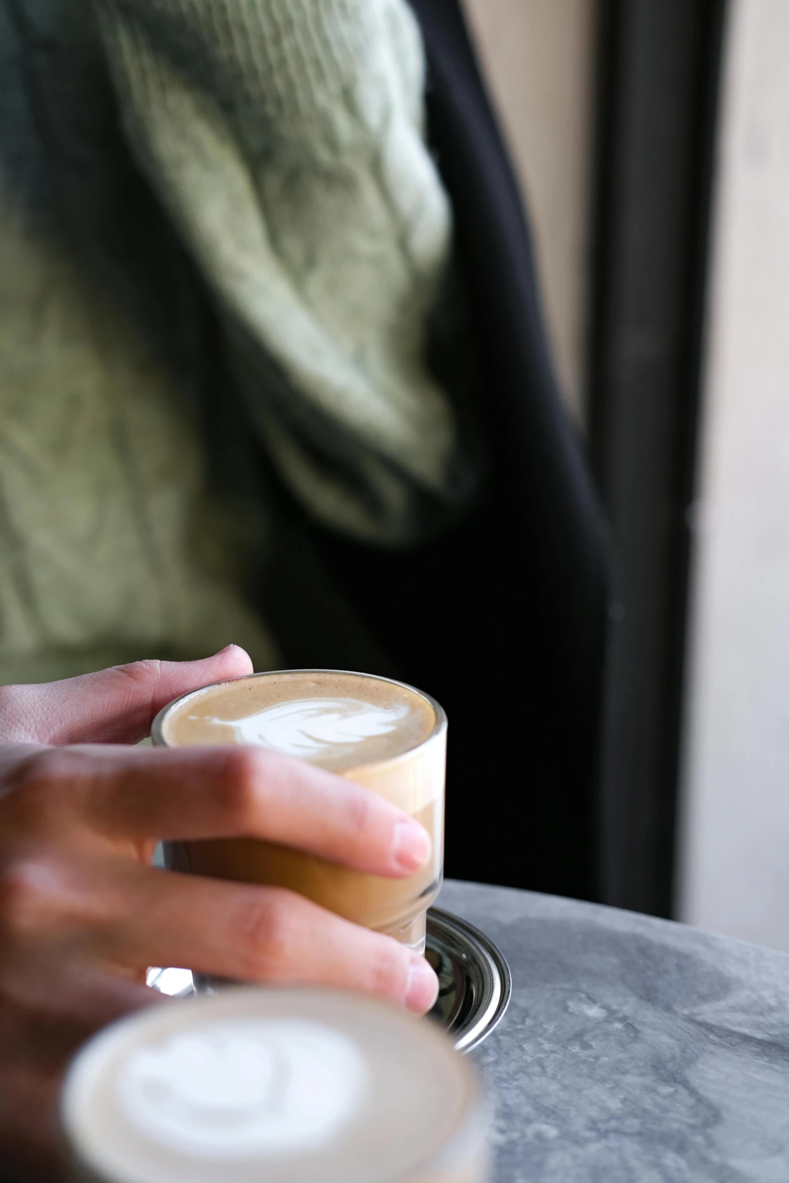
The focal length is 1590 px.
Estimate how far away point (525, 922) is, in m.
0.557
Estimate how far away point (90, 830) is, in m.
0.410
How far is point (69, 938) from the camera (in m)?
0.406
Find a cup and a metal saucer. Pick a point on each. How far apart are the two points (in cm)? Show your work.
Cup: at (339, 743), depth ≈ 45.2 cm
Metal saucer: at (453, 968), depth ≈ 50.8 cm
Gap across the image ≈ 8.4 cm
Depth gap = 50.8 - 45.2 = 5.6 cm
Distance = √(gap across the image² + depth gap²) = √(8.4² + 5.6²) = 10.1 cm
